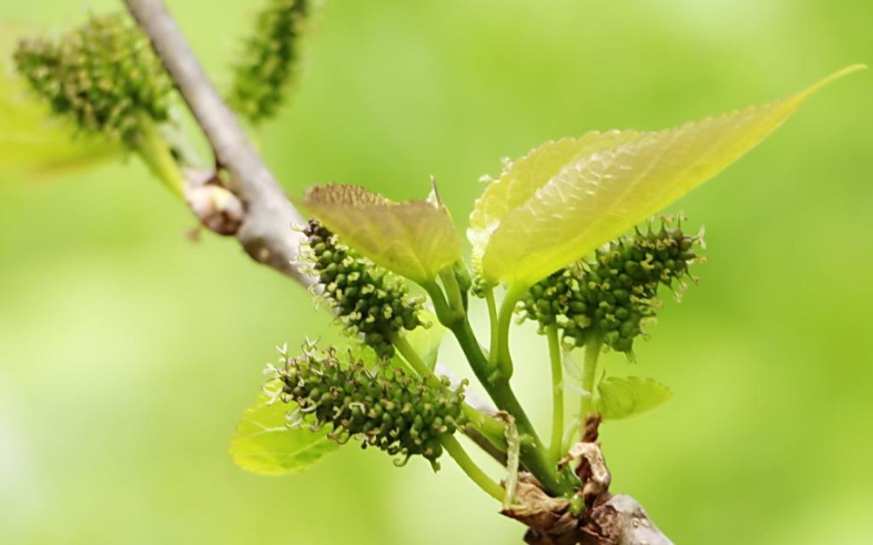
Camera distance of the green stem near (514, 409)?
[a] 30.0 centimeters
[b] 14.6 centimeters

b

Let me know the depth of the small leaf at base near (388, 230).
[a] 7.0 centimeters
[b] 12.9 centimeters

b

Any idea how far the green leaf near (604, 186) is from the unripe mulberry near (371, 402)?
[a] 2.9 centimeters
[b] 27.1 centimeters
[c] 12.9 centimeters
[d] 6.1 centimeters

a

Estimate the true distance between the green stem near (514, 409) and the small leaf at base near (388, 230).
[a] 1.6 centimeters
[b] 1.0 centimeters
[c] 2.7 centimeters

c

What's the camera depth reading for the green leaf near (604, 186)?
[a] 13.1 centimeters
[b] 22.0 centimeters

a

